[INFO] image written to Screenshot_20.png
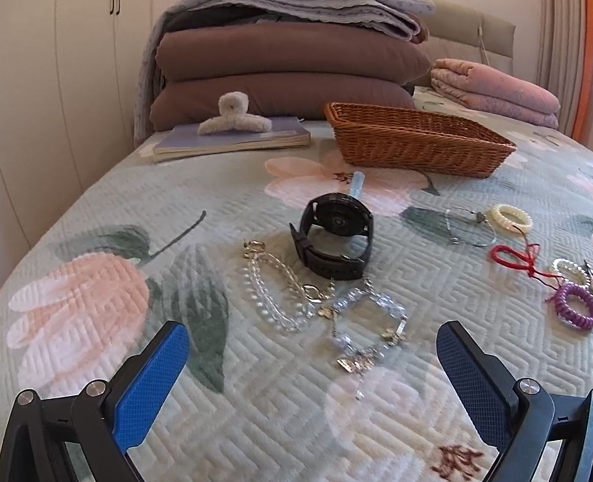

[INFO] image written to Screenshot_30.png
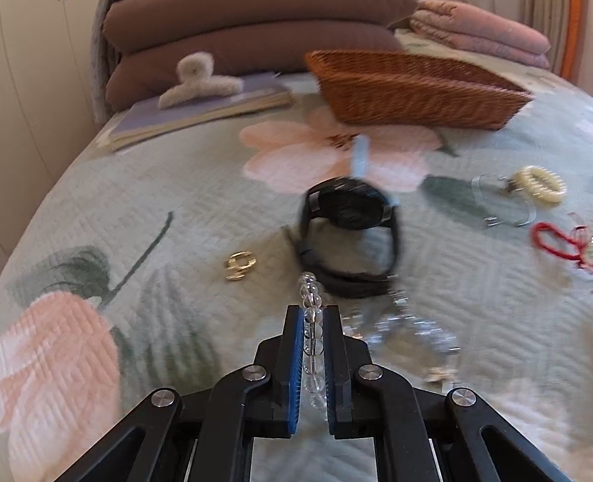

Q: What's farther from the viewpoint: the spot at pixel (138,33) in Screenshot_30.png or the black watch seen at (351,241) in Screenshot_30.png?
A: The spot at pixel (138,33) in Screenshot_30.png
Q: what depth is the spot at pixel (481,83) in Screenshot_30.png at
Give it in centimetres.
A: About 35.1 centimetres
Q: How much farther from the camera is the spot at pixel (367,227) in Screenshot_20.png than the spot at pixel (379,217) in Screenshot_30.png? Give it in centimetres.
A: 6.1 centimetres
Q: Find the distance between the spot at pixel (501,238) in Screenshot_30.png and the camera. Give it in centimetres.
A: About 17.6 centimetres
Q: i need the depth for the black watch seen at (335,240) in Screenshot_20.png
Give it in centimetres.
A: About 25.7 centimetres
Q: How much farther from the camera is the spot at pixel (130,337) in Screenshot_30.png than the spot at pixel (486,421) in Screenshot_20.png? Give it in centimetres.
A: 8.9 centimetres
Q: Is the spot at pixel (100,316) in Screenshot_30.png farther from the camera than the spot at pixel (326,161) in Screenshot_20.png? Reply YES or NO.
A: NO
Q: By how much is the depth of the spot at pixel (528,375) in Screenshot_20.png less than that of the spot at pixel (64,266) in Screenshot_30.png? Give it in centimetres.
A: 6.0 centimetres
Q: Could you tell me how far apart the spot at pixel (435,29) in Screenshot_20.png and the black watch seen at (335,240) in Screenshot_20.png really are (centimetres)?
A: About 183.1 centimetres
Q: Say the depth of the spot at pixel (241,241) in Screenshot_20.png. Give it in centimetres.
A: About 25.7 centimetres
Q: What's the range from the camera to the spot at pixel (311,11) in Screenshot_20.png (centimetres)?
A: About 55.8 centimetres
